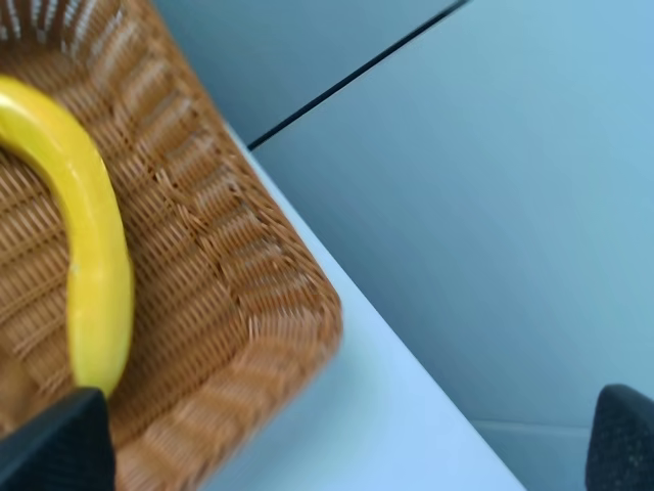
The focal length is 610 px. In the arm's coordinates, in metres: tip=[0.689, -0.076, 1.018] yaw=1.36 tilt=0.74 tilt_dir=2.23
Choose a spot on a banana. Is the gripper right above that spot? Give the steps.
Banana: at (98, 246)
Going straight down, the gripper lands at: (90, 367)
Error right in the picture ≈ 0.001 m
Error up in the picture ≈ 0.069 m
Picture right, in the arm's axes = (cos(yaw), sin(yaw)) = (cos(1.36), sin(1.36)) = (0.209, 0.978)
Picture up, in the arm's axes = (-sin(yaw), cos(yaw)) = (-0.978, 0.209)
Move = error right × picture right + error up × picture up = 0.001 × (0.209, 0.978) + 0.069 × (-0.978, 0.209) = (-0.067, 0.015) m
New position = tip + move = (0.689, -0.076) + (-0.067, 0.015) = (0.622, -0.061) m
Distance to move = √((-0.067)² + 0.015²) = 0.069 m
Lined up (within 0.02 m)? 0.069 ≥ 0.02, so no
